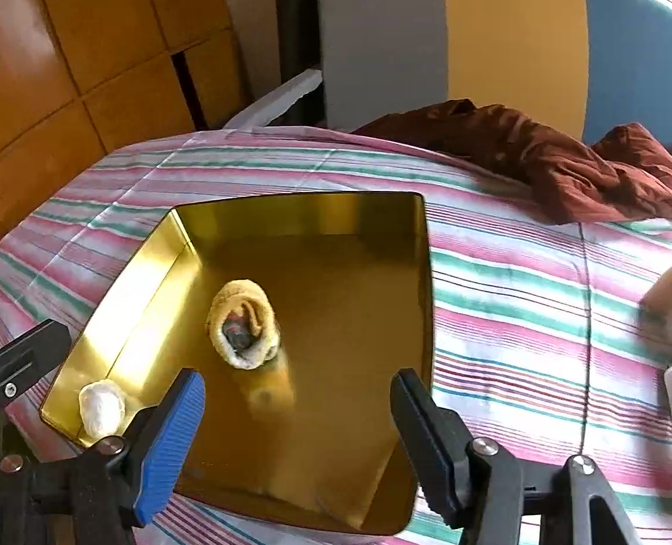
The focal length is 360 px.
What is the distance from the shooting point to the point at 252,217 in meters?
0.371

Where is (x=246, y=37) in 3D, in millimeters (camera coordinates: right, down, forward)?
(-339, -971, 1224)

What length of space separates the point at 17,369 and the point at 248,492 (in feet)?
0.557

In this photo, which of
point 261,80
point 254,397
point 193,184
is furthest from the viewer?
point 261,80

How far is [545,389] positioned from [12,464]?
0.292 meters

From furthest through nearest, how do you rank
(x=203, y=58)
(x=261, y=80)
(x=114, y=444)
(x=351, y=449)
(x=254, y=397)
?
1. (x=261, y=80)
2. (x=203, y=58)
3. (x=254, y=397)
4. (x=351, y=449)
5. (x=114, y=444)

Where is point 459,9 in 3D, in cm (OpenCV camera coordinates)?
(33.1, -65.7, 69.4)

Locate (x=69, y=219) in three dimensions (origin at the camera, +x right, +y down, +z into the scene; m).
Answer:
(-0.486, -0.102, 0.528)

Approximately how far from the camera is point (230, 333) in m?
0.237

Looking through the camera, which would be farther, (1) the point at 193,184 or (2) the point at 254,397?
(1) the point at 193,184

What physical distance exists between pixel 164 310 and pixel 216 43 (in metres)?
1.246

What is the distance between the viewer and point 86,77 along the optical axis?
0.716m

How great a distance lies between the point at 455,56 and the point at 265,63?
84.8cm

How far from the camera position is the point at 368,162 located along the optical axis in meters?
0.473

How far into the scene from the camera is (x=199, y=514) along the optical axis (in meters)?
0.187

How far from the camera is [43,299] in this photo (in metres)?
0.375

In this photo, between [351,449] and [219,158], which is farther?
[219,158]

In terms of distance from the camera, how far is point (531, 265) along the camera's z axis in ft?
1.014

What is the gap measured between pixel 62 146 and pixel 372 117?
87.3 centimetres

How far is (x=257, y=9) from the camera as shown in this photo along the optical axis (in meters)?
1.117

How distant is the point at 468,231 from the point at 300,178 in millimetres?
233

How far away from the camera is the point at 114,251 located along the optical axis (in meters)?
0.425

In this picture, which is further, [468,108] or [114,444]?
[468,108]
